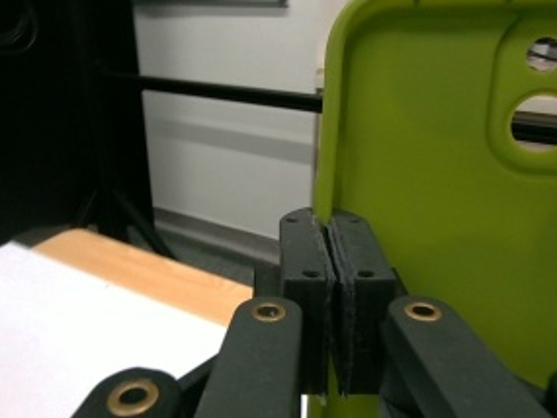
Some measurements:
nearer the camera? the spot at (219, 229) or the spot at (204, 41) -> The spot at (204, 41).
depth of the spot at (47, 227) -> 1.48 m.
please estimate depth for the spot at (75, 83) -> 1.38 m.
